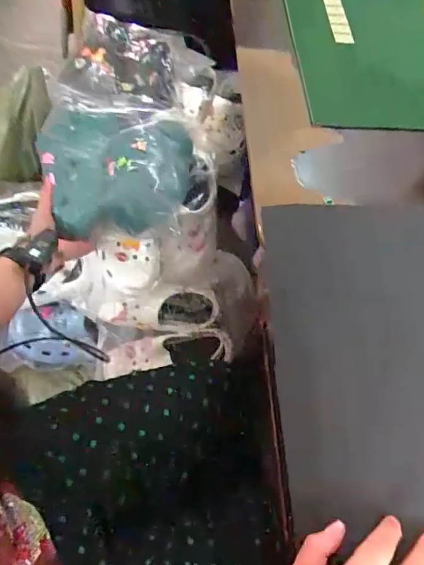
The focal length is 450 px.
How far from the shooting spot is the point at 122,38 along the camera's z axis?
0.872 metres

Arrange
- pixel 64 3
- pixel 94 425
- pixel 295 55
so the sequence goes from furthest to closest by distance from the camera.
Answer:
pixel 64 3, pixel 295 55, pixel 94 425

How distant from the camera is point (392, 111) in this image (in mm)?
944

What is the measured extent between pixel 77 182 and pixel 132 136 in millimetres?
111

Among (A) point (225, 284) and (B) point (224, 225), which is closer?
(A) point (225, 284)

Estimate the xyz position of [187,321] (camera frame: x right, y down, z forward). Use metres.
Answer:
(-0.045, 0.073, 0.836)

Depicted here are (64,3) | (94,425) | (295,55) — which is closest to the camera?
(94,425)

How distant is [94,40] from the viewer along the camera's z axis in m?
0.893

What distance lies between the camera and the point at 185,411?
0.570m

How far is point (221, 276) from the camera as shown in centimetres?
83.2

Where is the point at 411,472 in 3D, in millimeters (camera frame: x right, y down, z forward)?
(313, 299, 710)

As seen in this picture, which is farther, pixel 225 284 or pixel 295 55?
pixel 295 55

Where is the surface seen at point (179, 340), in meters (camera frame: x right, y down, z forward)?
(-0.060, 0.108, 0.839)

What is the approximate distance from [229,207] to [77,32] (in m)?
0.552

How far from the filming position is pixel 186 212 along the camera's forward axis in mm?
785

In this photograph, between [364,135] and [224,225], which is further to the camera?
[224,225]

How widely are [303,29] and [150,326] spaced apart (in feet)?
2.492

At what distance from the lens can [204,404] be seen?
578mm

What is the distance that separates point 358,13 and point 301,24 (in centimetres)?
12.1

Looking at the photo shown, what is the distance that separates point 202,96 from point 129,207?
39.7cm

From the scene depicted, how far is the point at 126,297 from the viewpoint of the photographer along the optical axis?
0.820 metres

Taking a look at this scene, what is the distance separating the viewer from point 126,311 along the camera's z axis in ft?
2.740

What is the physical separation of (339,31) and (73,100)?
54.8cm
